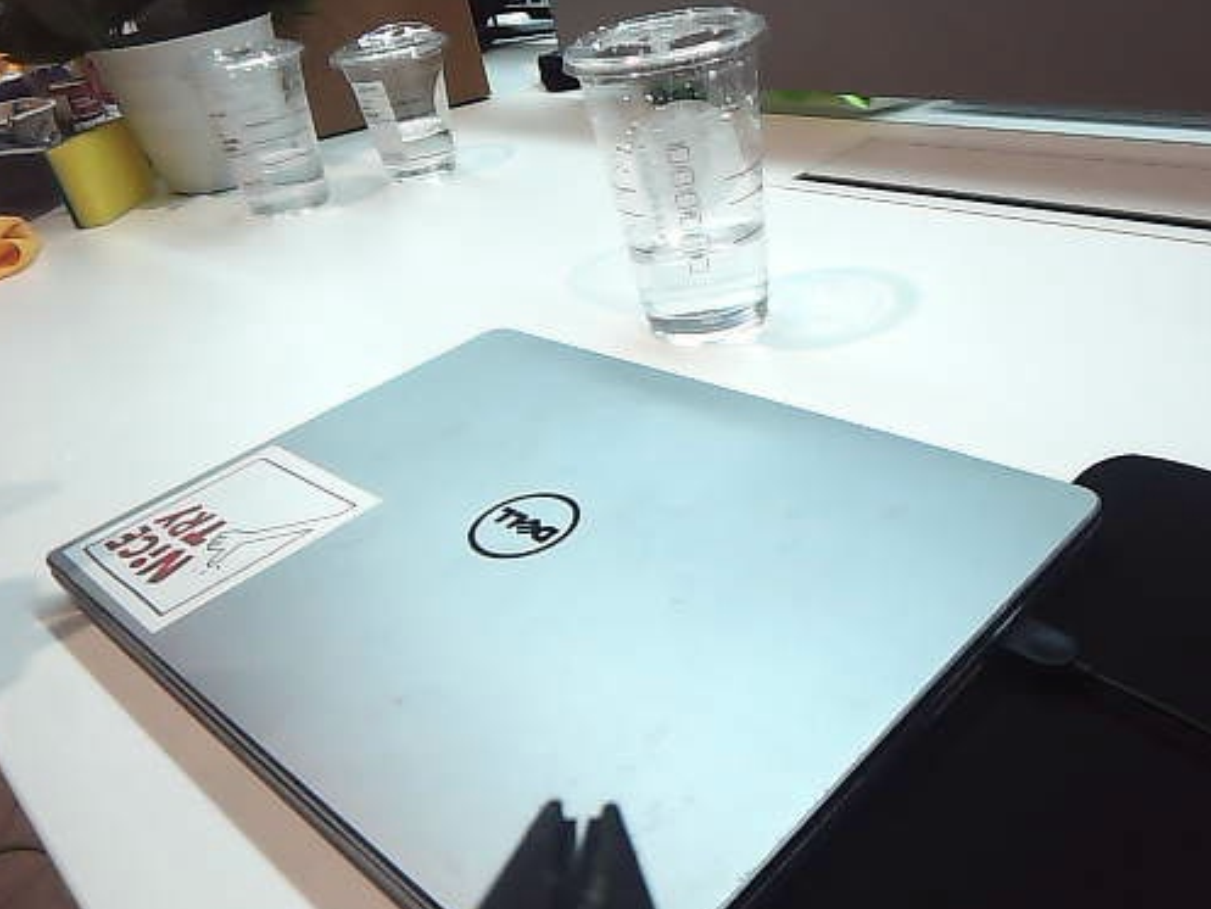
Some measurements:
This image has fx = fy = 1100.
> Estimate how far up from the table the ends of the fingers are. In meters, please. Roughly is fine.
0.16
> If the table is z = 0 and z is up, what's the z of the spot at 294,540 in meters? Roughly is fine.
0.02
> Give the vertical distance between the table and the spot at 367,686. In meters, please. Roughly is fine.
0.02
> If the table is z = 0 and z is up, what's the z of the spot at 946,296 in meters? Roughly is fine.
0.00
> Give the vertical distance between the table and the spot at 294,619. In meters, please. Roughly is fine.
0.02
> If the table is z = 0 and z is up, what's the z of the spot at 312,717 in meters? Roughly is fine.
0.02
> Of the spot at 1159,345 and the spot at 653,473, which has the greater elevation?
spot at 653,473
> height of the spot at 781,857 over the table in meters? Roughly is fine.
0.02
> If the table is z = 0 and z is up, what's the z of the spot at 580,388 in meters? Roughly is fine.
0.02
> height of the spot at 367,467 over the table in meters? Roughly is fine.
0.02
